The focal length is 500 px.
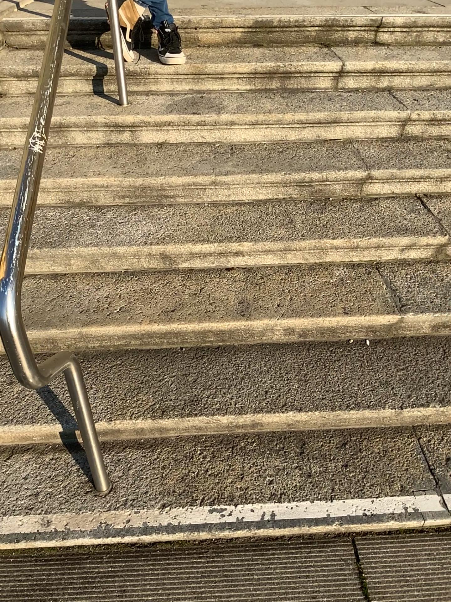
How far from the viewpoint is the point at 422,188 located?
7.10ft

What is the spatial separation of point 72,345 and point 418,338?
4.19 ft

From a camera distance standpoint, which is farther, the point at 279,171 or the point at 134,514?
the point at 279,171

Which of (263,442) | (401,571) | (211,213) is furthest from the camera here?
(211,213)

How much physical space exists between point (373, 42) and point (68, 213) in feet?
5.97

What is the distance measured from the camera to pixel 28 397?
64.3 inches

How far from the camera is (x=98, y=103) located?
7.56 feet

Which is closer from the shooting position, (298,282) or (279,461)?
(279,461)

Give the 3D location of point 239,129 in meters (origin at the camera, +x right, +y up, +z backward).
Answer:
(0.07, 0.74, -2.24)

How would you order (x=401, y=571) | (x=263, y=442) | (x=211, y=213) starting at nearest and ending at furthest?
(x=401, y=571)
(x=263, y=442)
(x=211, y=213)

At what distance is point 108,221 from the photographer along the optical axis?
2023 mm

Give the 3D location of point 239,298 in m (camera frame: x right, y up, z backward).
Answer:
(0.06, -0.02, -1.85)

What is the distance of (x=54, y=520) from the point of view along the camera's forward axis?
1.44m

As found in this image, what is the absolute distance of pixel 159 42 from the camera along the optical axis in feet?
7.86

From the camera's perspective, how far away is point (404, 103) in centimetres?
240

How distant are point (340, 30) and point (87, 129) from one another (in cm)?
143

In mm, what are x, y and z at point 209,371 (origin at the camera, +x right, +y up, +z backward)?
(-54, -270, -1746)

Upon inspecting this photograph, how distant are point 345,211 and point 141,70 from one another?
3.98ft

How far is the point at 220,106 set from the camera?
2.35 metres

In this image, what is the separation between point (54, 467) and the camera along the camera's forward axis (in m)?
1.60

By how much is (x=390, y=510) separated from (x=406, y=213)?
1.19 metres

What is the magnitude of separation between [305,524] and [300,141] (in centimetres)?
159

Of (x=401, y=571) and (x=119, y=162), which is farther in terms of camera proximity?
(x=119, y=162)
